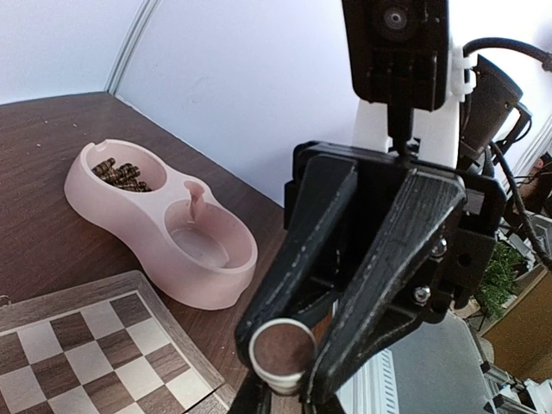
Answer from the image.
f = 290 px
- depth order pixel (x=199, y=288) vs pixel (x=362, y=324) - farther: Pixel (x=199, y=288)
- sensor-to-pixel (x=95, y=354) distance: 17.7 cm
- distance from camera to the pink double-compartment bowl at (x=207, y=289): 30.3 cm
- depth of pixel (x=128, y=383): 17.7 cm
